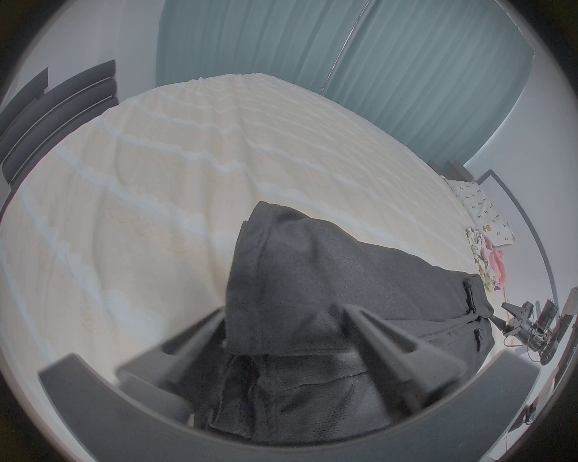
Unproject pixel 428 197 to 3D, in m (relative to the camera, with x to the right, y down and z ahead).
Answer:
(0.423, -0.101, 0.366)

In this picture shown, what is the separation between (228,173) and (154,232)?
86mm

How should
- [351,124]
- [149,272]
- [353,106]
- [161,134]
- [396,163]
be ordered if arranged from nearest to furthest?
[149,272] < [161,134] < [396,163] < [351,124] < [353,106]

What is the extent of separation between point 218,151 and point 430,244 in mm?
352

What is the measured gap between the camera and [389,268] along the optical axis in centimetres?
15.8

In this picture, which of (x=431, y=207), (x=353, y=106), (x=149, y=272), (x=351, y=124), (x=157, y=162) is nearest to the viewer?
(x=149, y=272)

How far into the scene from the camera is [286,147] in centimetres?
20.6

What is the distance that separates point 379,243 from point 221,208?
163mm

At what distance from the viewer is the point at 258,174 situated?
0.157 m

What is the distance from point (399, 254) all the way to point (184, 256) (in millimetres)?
234

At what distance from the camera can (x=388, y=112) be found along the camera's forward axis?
3.153ft

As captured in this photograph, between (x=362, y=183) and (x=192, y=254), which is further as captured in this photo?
(x=362, y=183)

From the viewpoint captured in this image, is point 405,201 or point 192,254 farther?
point 405,201

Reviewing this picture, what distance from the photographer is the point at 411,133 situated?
1036 mm

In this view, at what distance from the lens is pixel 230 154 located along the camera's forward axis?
0.520 ft

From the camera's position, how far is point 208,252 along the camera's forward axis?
0.310 ft

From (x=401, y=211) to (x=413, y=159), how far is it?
2.514ft

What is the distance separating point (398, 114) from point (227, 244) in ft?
5.333

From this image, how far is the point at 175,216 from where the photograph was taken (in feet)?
0.324

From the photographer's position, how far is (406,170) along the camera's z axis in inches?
16.73

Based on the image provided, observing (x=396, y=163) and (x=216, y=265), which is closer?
(x=216, y=265)

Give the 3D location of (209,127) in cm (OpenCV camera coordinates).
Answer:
(-11.1, -14.6, 18.1)

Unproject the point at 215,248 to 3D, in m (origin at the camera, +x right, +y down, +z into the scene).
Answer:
(-0.048, 0.011, 0.098)
